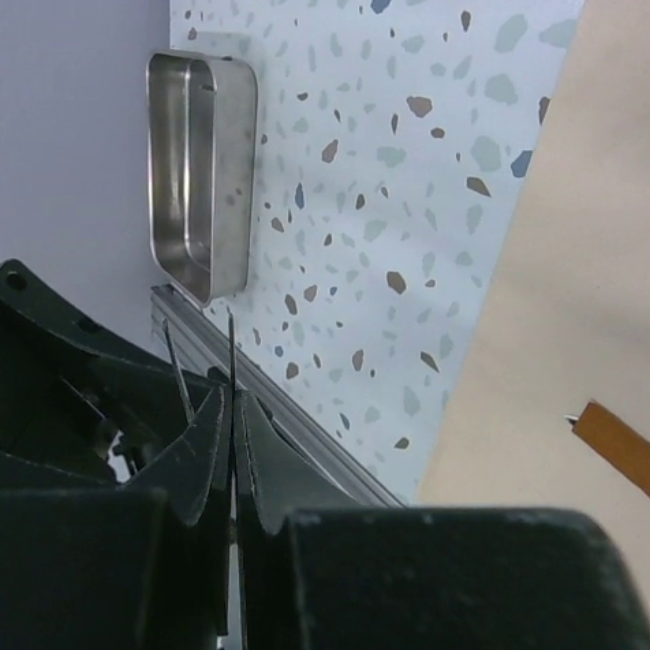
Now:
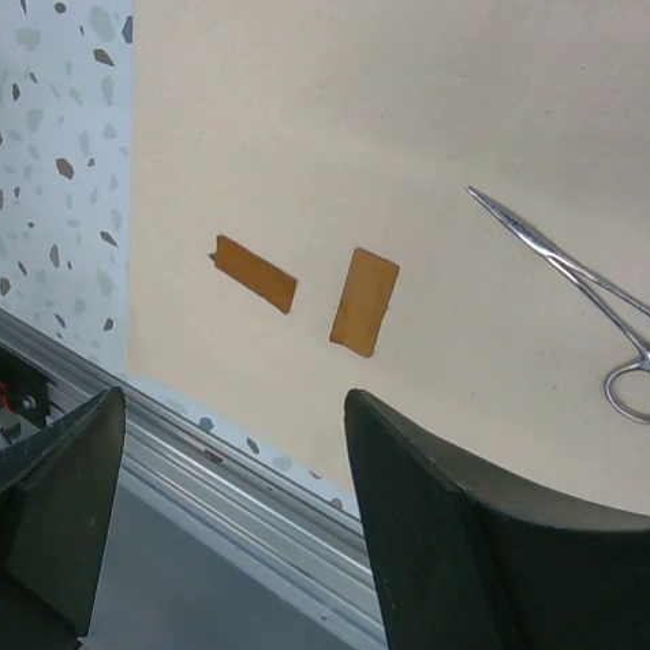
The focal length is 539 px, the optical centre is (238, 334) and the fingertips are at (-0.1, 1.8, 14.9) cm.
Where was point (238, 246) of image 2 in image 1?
[618, 421]
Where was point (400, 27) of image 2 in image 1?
out of view
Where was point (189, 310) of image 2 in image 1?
[518, 465]
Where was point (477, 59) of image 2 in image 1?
out of view
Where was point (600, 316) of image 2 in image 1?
out of view
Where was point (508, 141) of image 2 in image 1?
out of view
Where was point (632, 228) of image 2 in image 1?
out of view
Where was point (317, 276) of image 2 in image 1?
out of view
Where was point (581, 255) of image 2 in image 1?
out of view
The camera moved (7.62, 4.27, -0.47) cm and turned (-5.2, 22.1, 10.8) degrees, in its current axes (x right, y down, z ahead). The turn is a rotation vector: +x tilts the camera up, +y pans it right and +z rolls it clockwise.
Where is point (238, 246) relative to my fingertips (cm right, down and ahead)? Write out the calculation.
Same point in image 1: (618, 421)
Lens distortion: small
With the camera's turn undone = (618, 421) rotated by (5.2, -22.1, -10.8) degrees = (366, 318)
Parallax in x = 366 - 238 = 128 px
Pixels from centre = 366 - 238 = 128 px
Depth = (focal length · move right - pixels from centre · move ahead) / parallax = (539 · 7.62 - 128 · (-0.47)) / 128 = (4107.18 - (-60.16)) / 128 = 4167.34 / 128 = 32.6 cm
Right of the camera = (x - centre x) · depth / focal length = (238 - 238) · 32.6 / 539 = 0.0 cm
Down from the camera = (y - centre y) · depth / focal length = (246 - 334) · 32.6 / 539 = -5.3 cm
Offset = (right, down, depth) - fingertips = (0.0, -5.3, 32.6) - (-0.1, 1.8, 14.9) = (0.1, -7.1, 17.7) cm
Would closing now pinch that exact spot? no
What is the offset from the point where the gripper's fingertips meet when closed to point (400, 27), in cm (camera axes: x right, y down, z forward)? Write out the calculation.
Same point in image 1: out of view, so can't triangulate
Depth ≈ 22.0 cm
Right of the camera ≈ 6.7 cm
Down from the camera ≈ -12.7 cm
Offset = (right, down, depth) - fingertips = (6.7, -12.7, 22.0) - (-0.1, 1.8, 14.9) = (6.8, -14.5, 7.1) cm
Would closing now pinch that exact spot? no
